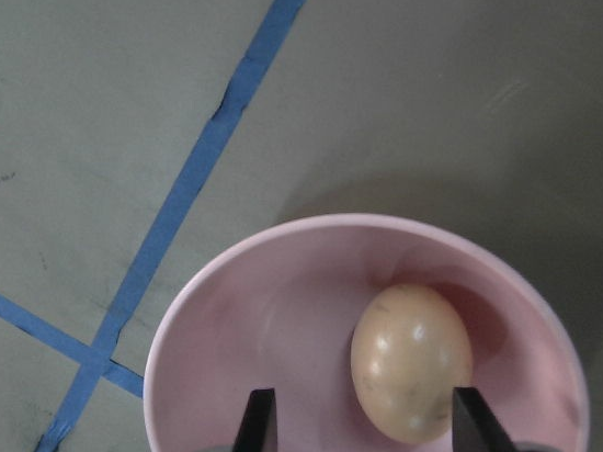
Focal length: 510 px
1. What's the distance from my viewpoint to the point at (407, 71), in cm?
roughly 17.6 centimetres
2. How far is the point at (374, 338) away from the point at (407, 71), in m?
roughly 0.093 metres
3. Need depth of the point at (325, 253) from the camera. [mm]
roughly 175 millimetres
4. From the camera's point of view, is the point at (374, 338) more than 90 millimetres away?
yes
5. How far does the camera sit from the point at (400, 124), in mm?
roughly 180 millimetres
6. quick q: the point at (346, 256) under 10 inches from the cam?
yes
